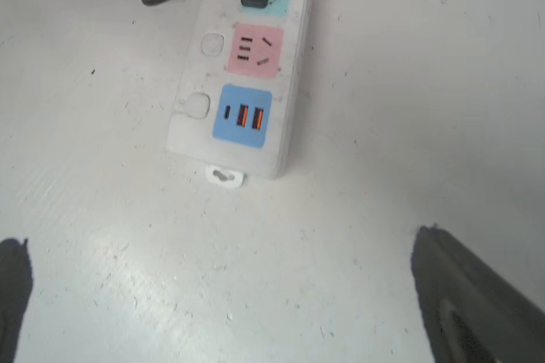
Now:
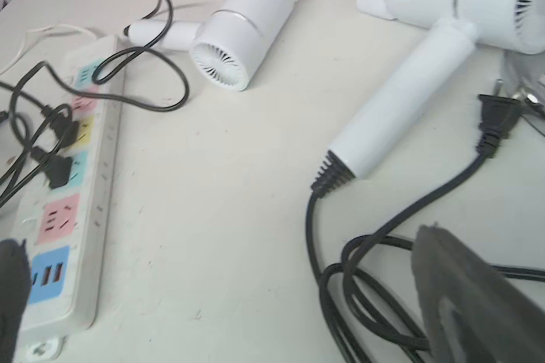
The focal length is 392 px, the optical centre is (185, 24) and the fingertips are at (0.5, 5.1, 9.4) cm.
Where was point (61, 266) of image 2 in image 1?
[261, 113]
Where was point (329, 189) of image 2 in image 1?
out of view
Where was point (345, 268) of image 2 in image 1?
out of view
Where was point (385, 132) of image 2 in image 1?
out of view
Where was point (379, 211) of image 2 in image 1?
out of view
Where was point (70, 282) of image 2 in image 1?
[274, 138]
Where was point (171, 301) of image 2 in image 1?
[383, 201]
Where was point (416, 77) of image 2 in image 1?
out of view
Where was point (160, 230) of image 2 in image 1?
[375, 112]
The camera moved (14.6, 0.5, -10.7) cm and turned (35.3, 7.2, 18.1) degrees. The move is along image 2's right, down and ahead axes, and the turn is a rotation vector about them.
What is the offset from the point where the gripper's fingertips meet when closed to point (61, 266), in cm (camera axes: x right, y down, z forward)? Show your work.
Same point in image 1: (261, 113)
Lens distortion: small
Corrected for the turn = (261, 113) rotated by (-35.3, -7.2, -18.1) degrees = (312, 408)
Parallax in x = 312 - 61 = 251 px
Pixels from centre = 312 - 185 = 127 px
Depth = (focal length * move right - pixels from centre * move ahead) / parallax = (392 * 14.6 - 127 * (-10.7)) / 251 = (5723.2 - (-1358.9)) / 251 = 7082.1 / 251 = 28.2 cm
Right of the camera ~ -9.0 cm
Down from the camera ~ 16.3 cm
Offset = (right, down, depth) - fingertips = (-9.0, 16.3, 28.2) - (0.5, 5.1, 9.4) = (-9.5, 11.2, 18.8) cm
Would closing now pinch that exact spot? no
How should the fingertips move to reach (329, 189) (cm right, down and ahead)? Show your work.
Same point in image 1: out of view, so can't triangulate
Depth ~ 27.2 cm
Right of the camera ~ 10.0 cm
Down from the camera ~ 10.7 cm
Offset = (right, down, depth) - fingertips = (10.0, 10.7, 27.2) - (0.5, 5.1, 9.4) = (9.5, 5.6, 17.8) cm
Would closing now pinch that exact spot? no
